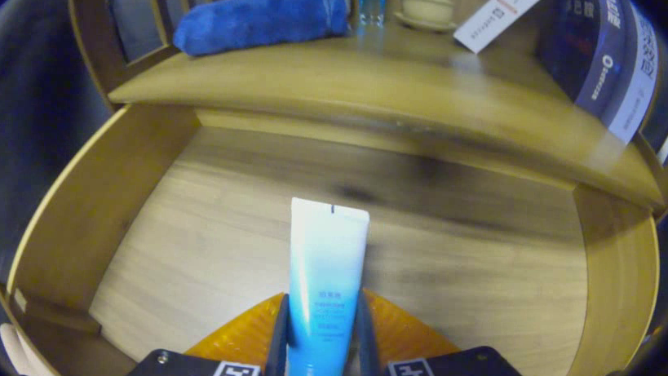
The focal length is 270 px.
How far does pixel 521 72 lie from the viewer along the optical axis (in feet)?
0.68

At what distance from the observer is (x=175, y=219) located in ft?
0.74

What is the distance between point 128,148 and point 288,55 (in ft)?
0.59

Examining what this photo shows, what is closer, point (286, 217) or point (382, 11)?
point (286, 217)

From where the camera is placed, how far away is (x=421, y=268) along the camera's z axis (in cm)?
18.8

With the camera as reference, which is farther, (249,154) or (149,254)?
(249,154)

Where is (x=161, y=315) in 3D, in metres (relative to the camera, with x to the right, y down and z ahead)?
(-0.141, 0.119, 0.162)

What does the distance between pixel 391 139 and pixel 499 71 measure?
14.2 centimetres

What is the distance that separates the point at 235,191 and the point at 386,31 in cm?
26.6

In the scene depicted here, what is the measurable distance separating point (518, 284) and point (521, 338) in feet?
0.18

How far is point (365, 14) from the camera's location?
0.29 metres

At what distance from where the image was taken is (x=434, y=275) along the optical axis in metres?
0.18

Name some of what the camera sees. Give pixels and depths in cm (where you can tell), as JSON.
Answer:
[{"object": "rolled blue towel", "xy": [261, 18], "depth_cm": 18.1}, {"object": "pale wood drawer floor", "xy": [204, 242], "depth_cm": 21.0}, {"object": "leaning white card", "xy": [514, 0]}, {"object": "saucer", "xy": [427, 26], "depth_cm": 25.6}, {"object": "white-to-blue squeeze tube", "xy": [325, 258], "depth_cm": 12.7}, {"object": "wooden drawer", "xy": [94, 210]}]

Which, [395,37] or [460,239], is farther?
[395,37]

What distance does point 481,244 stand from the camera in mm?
198

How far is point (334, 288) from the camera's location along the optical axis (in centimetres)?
12.5

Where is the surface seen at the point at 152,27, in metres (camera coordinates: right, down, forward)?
(-0.209, -0.220, 0.200)

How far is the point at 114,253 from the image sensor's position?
0.639ft
